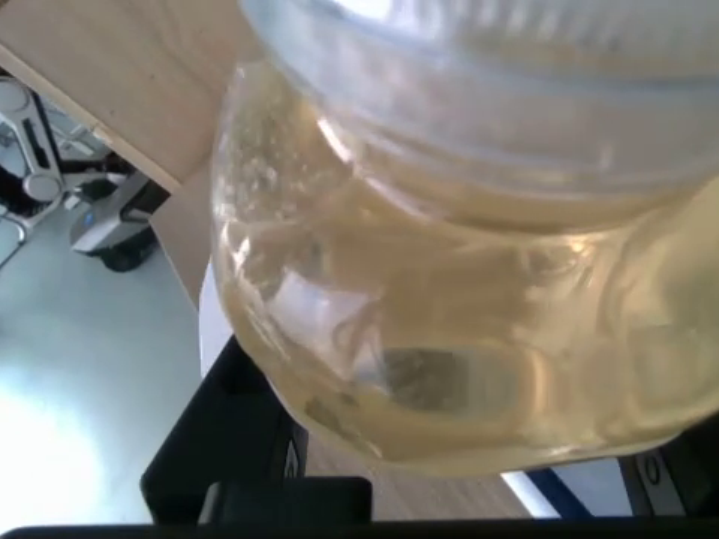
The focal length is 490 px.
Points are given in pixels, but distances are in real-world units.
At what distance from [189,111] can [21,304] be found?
89.37 inches

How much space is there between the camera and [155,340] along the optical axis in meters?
1.841

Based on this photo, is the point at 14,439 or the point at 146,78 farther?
the point at 14,439

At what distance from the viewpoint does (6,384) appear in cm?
213.3

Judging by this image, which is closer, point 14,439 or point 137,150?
point 137,150

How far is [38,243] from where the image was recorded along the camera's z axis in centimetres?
271.4

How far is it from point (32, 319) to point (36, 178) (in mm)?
852

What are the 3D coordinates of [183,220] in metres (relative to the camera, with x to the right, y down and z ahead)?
(-0.214, -0.060, 0.624)

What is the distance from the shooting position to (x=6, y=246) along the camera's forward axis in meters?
2.808

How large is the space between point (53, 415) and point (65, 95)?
1.679m

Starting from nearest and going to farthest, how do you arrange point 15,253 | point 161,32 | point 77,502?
point 161,32 < point 77,502 < point 15,253

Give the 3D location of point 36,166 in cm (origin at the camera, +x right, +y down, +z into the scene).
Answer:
(-108.4, -34.8, 175.1)

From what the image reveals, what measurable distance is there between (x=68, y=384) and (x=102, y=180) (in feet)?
2.609

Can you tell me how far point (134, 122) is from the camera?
630 mm

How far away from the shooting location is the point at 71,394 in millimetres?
1905

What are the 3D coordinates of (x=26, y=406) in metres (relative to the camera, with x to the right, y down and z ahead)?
(-1.270, 0.526, 1.993)

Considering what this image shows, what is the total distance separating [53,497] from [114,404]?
31.9 cm

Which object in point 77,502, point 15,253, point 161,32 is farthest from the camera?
point 15,253

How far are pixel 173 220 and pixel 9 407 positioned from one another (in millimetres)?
1896

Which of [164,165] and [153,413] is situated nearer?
[164,165]

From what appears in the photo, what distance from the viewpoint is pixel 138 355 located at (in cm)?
184.6

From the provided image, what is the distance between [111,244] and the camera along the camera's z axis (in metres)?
1.954

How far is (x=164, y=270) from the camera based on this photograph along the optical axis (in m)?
2.032
